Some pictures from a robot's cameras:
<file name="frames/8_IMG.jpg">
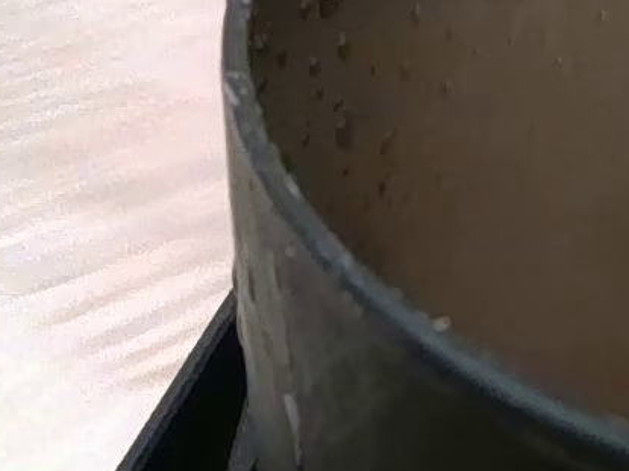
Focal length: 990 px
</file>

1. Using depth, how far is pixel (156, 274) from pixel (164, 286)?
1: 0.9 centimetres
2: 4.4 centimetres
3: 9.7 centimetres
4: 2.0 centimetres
1
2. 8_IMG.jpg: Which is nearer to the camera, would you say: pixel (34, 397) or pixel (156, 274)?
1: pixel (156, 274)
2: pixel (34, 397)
2
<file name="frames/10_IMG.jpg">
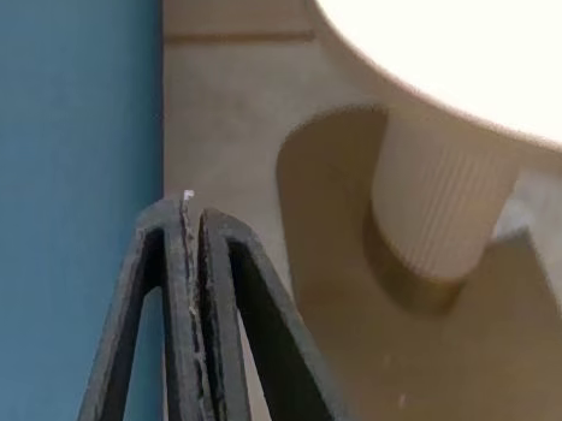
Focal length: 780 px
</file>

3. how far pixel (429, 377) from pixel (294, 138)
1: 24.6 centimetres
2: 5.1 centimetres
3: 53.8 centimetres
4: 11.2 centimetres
3
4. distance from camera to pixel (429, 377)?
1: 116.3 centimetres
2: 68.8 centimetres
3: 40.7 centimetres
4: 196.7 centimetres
1
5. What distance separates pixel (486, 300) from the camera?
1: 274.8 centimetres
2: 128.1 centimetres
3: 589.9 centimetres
2
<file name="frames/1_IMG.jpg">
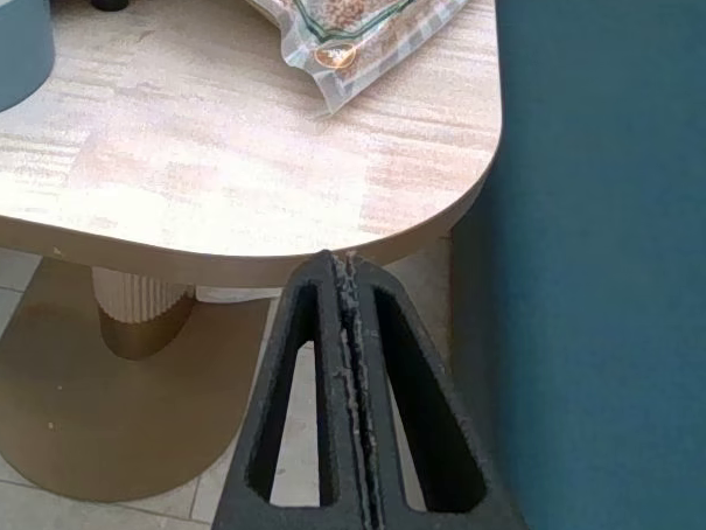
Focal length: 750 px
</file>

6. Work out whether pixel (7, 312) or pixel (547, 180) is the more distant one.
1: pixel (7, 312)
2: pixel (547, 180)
1
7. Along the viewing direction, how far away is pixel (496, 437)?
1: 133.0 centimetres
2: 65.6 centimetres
2
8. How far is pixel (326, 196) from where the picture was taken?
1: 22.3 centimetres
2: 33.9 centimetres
2
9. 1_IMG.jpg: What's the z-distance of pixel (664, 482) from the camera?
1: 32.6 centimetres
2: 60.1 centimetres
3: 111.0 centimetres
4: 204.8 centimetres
2
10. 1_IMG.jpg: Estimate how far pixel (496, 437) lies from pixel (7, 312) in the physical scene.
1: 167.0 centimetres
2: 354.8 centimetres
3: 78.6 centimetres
3
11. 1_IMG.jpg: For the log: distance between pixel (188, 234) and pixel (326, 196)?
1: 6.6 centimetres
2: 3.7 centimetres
1
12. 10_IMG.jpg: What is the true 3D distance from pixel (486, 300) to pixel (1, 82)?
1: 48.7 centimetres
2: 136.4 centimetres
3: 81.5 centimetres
3
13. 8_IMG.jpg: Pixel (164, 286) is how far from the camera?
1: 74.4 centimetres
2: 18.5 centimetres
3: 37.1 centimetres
3
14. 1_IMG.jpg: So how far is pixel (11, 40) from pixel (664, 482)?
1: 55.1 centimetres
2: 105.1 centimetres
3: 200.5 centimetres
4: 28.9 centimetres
1
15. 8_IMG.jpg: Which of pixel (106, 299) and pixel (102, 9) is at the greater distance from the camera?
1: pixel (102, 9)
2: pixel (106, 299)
1
